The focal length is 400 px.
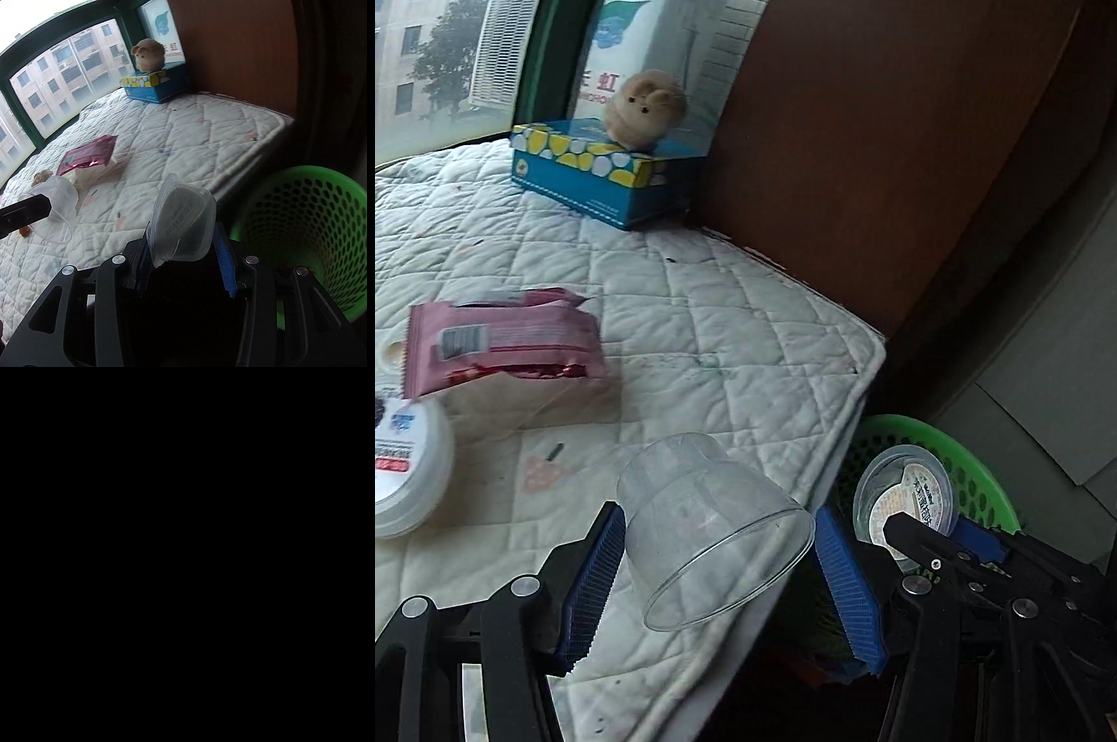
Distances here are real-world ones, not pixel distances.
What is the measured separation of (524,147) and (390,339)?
311 mm

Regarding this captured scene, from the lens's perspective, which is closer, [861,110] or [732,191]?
[861,110]

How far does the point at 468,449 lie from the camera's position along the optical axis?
0.627ft

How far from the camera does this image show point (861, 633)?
2.78 inches

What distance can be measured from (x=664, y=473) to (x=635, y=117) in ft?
1.237

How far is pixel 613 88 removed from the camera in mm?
758

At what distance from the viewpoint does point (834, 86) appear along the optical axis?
0.331m

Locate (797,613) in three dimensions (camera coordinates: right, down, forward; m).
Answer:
(0.065, 0.280, 0.398)

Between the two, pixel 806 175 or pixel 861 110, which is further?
pixel 806 175

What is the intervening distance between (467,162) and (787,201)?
48.6 centimetres

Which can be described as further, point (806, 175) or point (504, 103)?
point (504, 103)

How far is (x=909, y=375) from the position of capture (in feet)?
2.709

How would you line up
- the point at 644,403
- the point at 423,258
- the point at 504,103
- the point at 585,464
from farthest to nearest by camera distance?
the point at 504,103 > the point at 423,258 > the point at 644,403 > the point at 585,464

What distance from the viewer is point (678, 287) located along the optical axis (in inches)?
14.60

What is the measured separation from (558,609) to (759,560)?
0.085 meters

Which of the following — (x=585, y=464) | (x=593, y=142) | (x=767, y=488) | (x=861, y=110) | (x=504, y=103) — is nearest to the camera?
(x=767, y=488)

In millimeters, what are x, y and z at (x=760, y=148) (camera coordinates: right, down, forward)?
(20, -255, 404)

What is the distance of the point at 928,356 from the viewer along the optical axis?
78.6 centimetres

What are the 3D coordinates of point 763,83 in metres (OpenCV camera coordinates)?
(0.025, -0.321, 0.359)

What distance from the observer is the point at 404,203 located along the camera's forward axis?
1.122ft

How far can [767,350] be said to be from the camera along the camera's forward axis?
0.345 metres

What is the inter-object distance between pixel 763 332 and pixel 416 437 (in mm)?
287

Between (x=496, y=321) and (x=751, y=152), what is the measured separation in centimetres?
34.3
